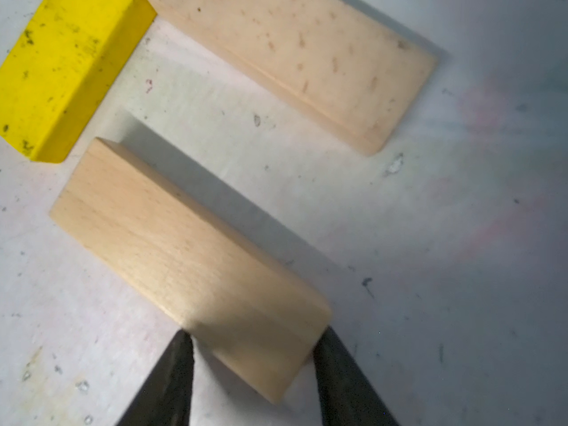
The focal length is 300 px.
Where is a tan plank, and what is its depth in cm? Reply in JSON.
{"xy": [225, 290], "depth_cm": 8.7}
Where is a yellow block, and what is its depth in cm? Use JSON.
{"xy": [91, 20], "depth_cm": 10.2}
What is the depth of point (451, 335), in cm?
9.4
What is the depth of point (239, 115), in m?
0.108
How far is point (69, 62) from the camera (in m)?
0.103
